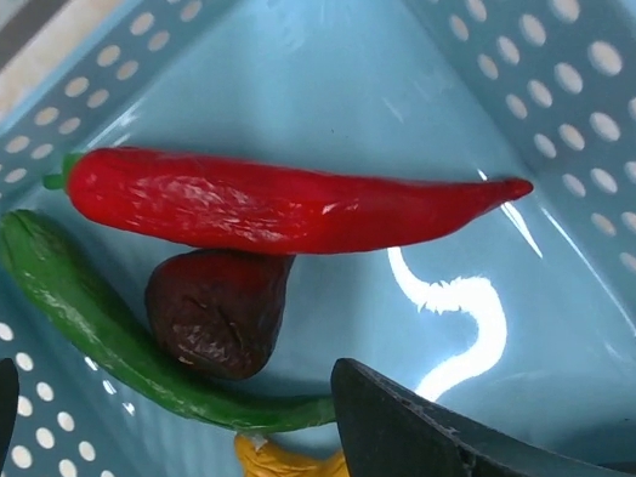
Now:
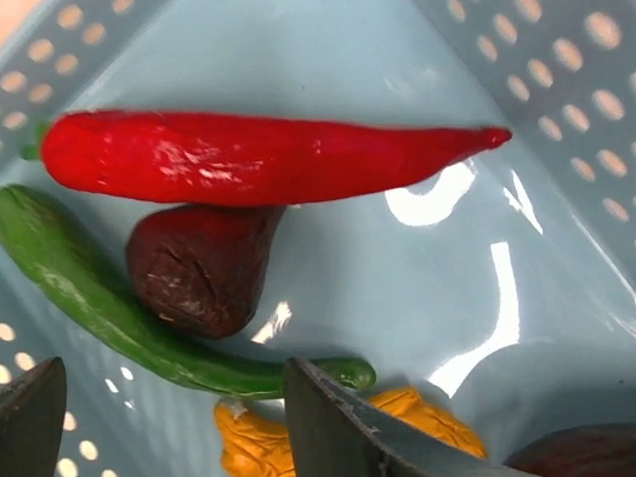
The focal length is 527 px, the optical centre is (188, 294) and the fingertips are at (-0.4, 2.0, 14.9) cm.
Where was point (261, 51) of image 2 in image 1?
[287, 90]
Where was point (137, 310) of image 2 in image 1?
[148, 346]
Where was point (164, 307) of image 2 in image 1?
[186, 352]
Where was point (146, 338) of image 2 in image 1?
[153, 371]
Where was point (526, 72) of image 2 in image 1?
[555, 133]
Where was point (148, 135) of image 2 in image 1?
[183, 180]
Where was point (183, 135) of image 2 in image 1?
[218, 182]
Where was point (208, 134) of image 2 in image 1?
[242, 182]
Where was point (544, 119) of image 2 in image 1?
[568, 176]
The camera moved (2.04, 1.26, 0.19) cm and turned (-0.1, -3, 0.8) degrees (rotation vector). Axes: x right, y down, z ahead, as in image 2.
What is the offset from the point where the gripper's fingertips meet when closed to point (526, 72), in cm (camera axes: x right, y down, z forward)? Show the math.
Match in image 1: (555, 133)
Lens distortion: small
Without the rotation = (555, 133) rotated by (0.1, 3, -0.8) degrees = (595, 120)
Disparity in x = 595 − 526 = 69 px
Pixels from centre = 595 − 188 = 407 px
Depth = (focal length × move right − pixels from centre × move ahead) / disparity = (527 × 2.04 − 407 × 0.19) / 69 = (1075.08 − 77.33) / 69 = 997.75 / 69 = 14.5 cm
Right of the camera = (x − centre x) × depth / focal length = (526 − 188) × 14.5 / 527 = 9.3 cm
Down from the camera = (y − centre y) × depth / focal length = (72 − 294) × 14.5 / 527 = -6.1 cm
From the fingertips = (right, down, depth) − fingertips = (9.3, -6.1, 14.5) − (-0.4, 2.0, 14.9) = (9.7, -8.1, -0.4) cm
Between the fingers? no
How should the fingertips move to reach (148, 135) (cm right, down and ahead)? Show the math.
Match in image 1: (183, 180)
Lens distortion: small
Without the rotation = (183, 180) rotated by (0.1, 3, -0.8) degrees = (209, 179)
Disparity in x = 209 − 148 = 61 px
Pixels from centre = 209 − 188 = 21 px
Depth = (focal length × move right − pixels from centre × move ahead) / disparity = (527 × 2.04 − 21 × 0.19) / 61 = (1075.08 − 3.99) / 61 = 1071.09 / 61 = 17.6 cm
Right of the camera = (x − centre x) × depth / focal length = (148 − 188) × 17.6 / 527 = -1.3 cm
Down from the camera = (y − centre y) × depth / focal length = (135 − 294) × 17.6 / 527 = -5.3 cm
From the fingertips = (right, down, depth) − fingertips = (-1.3, -5.3, 17.6) − (-0.4, 2.0, 14.9) = (-0.9, -7.3, 2.7) cm
Between the fingers? no
